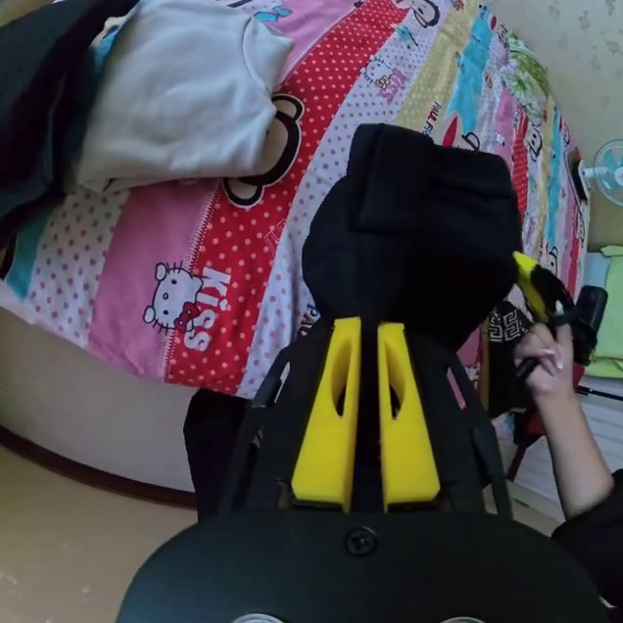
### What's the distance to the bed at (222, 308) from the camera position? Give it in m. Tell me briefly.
0.368 meters.

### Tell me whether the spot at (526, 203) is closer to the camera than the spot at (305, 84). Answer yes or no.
no

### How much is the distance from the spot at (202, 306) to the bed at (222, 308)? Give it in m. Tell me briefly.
About 0.028 meters.

